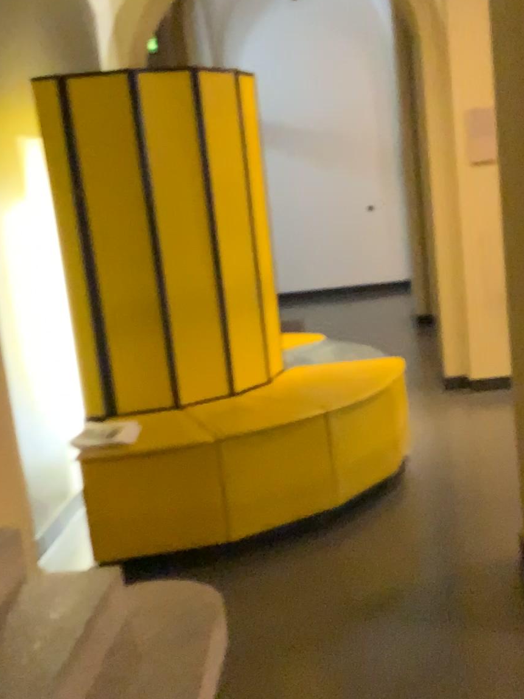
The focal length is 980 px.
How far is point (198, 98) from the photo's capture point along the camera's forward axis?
14.1ft

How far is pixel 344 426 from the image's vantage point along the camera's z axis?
13.5 ft

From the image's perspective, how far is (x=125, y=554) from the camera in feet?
12.2

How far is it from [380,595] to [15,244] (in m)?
2.15

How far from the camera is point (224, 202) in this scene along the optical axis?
441 cm

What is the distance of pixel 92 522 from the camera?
3.67 m

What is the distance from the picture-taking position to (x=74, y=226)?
4.11 meters

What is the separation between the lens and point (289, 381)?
4380 mm

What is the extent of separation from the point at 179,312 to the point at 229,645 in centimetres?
163

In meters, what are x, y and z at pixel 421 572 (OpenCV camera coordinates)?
(0.57, 0.80, 3.51)

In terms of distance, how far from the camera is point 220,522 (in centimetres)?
379

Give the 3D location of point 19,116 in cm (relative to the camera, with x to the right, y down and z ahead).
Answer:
(-107, -103, 436)

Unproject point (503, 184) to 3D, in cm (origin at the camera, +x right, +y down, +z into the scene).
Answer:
(74, -50, 299)

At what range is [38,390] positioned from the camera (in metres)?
4.20
